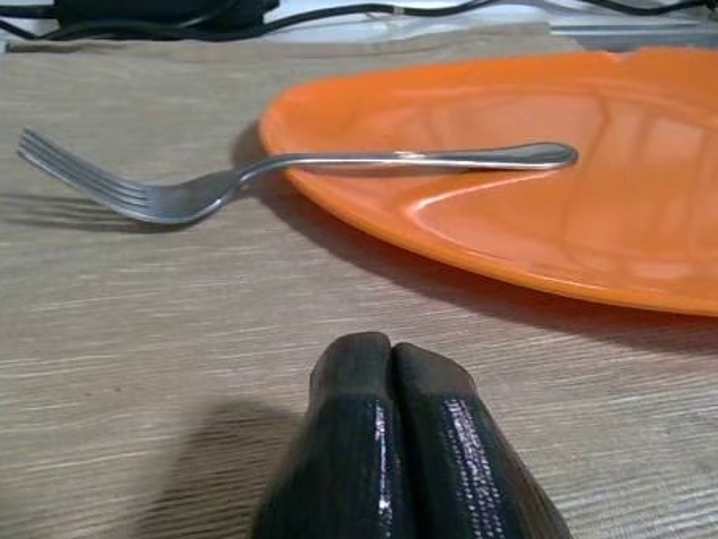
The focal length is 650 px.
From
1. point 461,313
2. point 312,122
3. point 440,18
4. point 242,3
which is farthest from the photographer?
point 440,18

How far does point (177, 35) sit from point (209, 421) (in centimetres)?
35.2

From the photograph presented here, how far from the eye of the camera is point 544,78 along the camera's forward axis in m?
0.32

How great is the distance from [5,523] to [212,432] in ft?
0.12

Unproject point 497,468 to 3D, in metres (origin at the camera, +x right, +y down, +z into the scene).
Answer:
(0.014, 0.021, 0.066)

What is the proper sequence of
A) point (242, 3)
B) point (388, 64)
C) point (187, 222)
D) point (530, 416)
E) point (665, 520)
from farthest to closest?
1. point (242, 3)
2. point (388, 64)
3. point (187, 222)
4. point (530, 416)
5. point (665, 520)

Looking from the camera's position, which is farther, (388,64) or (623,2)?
(623,2)

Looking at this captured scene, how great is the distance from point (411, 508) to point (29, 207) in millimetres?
181

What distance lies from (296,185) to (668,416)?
0.402ft

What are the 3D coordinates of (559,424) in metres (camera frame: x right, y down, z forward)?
(0.040, 0.031, 0.127)

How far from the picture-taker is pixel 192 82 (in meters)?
0.33

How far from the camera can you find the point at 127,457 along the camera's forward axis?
11.5 cm

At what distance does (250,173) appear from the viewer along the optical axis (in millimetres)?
206

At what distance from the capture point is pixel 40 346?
0.14 meters

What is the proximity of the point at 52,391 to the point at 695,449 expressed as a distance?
0.13 metres

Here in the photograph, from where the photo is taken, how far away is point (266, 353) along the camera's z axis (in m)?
0.14

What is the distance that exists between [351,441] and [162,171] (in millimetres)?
189

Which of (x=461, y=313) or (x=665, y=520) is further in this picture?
(x=461, y=313)

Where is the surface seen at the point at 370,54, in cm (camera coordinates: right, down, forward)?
(0.7, -12.6, 38.7)

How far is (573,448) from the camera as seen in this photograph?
0.12 m

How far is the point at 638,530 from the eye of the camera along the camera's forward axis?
107 millimetres

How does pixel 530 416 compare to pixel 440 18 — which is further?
pixel 440 18

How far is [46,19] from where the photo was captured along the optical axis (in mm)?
412
